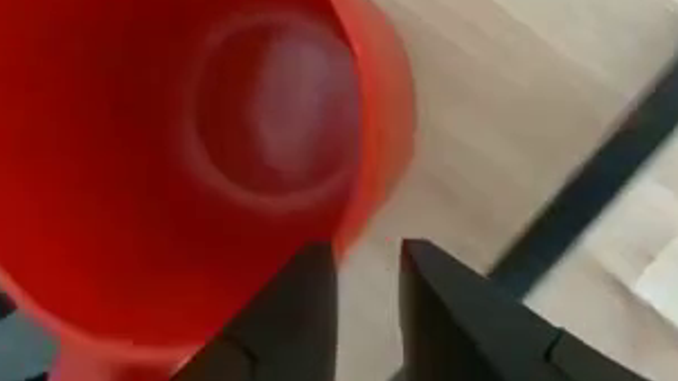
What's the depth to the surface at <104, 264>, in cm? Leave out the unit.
15.4
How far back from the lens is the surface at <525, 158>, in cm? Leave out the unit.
20.1
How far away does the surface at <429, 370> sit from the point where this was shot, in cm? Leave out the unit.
9.2
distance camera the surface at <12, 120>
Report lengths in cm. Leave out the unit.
14.5
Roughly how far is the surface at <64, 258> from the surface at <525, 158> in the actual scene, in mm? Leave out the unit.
121
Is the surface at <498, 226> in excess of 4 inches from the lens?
yes
